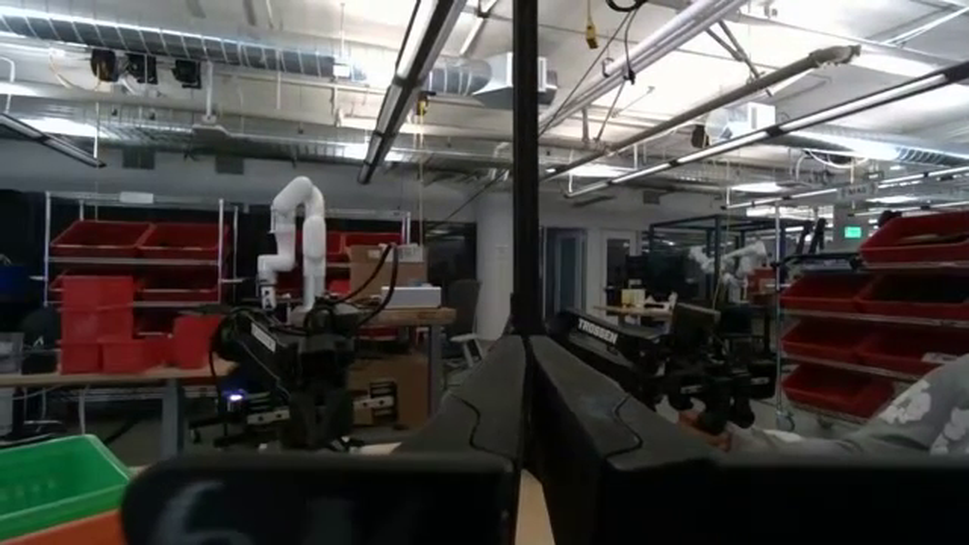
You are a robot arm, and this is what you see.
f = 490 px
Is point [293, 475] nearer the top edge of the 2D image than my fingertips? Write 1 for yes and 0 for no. 0.
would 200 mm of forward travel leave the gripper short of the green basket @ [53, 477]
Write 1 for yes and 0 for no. 0
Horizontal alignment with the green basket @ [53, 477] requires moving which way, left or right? Left.
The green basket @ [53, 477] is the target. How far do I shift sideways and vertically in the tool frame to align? Left by 279 mm and down by 164 mm.
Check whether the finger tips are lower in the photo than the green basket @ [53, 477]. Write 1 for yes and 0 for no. 0.
